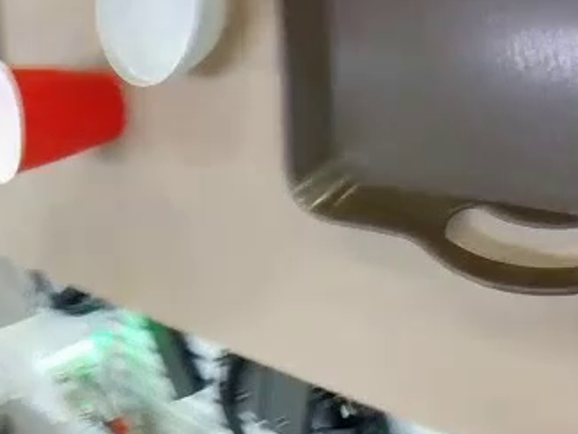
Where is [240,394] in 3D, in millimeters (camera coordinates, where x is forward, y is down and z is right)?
(701, 198, -53)

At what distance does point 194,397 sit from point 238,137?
1.517ft

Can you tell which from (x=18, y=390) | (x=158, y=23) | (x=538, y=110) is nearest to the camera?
(x=538, y=110)

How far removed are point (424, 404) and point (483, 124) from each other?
16.7cm

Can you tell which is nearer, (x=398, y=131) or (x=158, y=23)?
(x=398, y=131)

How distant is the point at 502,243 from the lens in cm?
30.6

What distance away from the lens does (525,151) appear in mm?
294

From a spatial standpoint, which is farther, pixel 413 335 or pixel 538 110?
pixel 413 335

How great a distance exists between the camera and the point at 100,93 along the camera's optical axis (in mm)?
509

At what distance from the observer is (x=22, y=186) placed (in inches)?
28.02

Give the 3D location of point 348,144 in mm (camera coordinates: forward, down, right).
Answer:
(367, -42, 34)

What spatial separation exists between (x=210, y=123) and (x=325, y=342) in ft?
0.570

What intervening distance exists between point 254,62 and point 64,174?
0.299 m

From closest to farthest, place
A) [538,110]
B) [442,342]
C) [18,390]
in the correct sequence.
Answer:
[538,110], [442,342], [18,390]

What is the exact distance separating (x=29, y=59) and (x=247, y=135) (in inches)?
13.58

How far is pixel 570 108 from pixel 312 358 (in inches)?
9.40

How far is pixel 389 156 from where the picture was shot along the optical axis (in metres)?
0.350

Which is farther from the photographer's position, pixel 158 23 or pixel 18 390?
pixel 18 390

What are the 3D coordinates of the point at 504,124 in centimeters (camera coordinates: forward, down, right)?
(29.9, -4.6, 10.4)

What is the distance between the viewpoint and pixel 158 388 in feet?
2.785

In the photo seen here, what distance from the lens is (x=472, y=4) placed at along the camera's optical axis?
0.296 m

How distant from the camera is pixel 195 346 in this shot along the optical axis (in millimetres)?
774

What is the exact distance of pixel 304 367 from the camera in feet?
1.420
